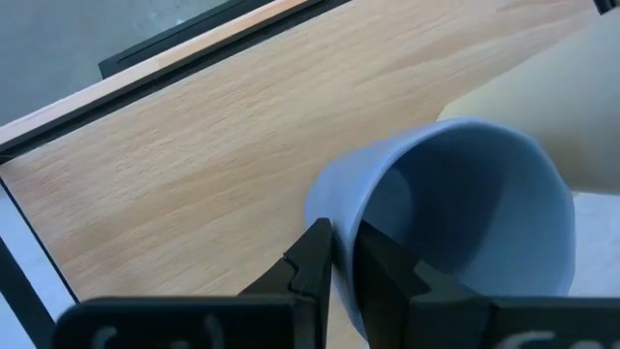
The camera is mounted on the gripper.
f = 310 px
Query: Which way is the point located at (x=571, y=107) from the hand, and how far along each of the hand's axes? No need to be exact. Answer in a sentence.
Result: Move 8 cm to the right, 4 cm up and 2 cm forward.
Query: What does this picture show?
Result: A dark gripper holds a cup by its rim above a light wood-grain surface, with a pale cream object off to the right.
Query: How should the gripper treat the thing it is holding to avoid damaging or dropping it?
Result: It should keep a firm but gentle pinch on the rim and move slowly so it doesn't slip or bump the pale object nearby.
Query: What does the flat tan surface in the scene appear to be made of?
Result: It appears to be made of wood or a wood-look laminate.
